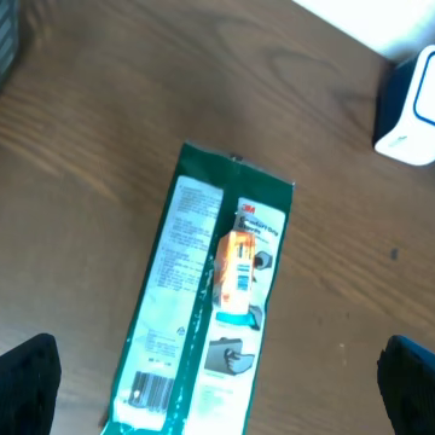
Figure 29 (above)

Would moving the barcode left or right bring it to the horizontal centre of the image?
right
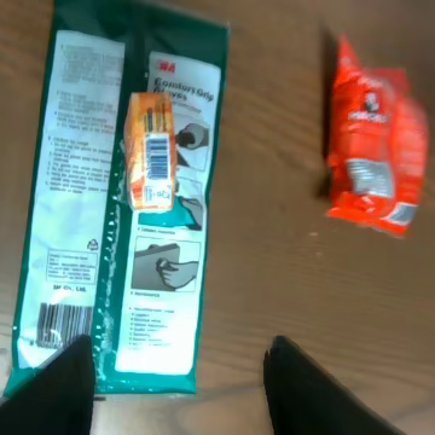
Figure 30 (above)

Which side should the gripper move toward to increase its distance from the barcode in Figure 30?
right
